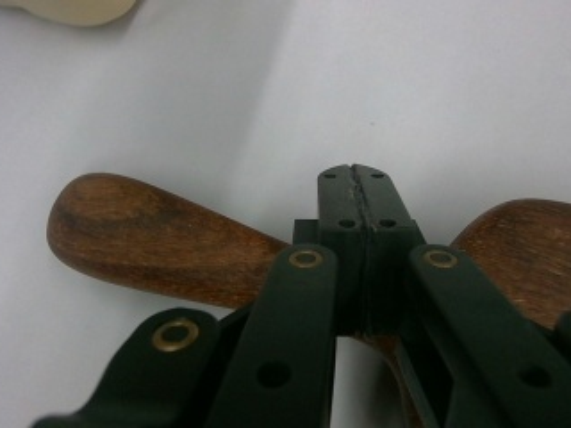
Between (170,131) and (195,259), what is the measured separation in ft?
0.174

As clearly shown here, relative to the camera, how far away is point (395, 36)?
13.5 cm

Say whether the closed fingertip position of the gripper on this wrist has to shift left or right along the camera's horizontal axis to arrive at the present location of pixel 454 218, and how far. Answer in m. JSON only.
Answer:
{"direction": "right", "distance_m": 0.042}

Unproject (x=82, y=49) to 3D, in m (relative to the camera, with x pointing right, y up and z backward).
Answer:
(-0.070, 0.057, -0.141)

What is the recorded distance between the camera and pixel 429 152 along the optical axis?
12.9cm

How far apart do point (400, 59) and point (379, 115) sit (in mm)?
22

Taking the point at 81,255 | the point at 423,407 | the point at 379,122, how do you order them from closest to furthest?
the point at 423,407 < the point at 81,255 < the point at 379,122

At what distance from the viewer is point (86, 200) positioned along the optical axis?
113 millimetres

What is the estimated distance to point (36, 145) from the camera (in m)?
0.138

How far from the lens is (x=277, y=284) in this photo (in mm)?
69

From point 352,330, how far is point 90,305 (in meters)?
0.089

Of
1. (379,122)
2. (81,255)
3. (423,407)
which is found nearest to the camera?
(423,407)

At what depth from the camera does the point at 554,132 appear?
12.8cm

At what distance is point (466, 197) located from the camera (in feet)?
0.416

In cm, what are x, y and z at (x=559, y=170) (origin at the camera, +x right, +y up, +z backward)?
(9.6, 1.5, -12.6)

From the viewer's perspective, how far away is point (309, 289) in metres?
0.067

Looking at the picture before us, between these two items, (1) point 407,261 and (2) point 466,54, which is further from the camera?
(2) point 466,54

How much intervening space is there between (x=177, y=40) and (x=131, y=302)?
9.1 centimetres

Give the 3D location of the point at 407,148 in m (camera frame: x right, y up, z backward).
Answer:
(0.042, 0.022, -0.130)

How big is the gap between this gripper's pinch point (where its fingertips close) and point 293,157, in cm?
3.2

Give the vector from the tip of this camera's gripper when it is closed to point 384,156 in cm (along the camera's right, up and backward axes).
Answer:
(1.9, 1.5, -2.3)

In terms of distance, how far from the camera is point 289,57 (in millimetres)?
137

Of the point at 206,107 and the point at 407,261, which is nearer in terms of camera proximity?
the point at 407,261

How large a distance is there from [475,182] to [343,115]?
51 mm

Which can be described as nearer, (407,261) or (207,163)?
(407,261)

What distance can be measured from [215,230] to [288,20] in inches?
3.26

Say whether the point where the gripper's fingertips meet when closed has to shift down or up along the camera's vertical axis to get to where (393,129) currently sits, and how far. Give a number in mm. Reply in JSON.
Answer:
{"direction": "up", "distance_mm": 25}
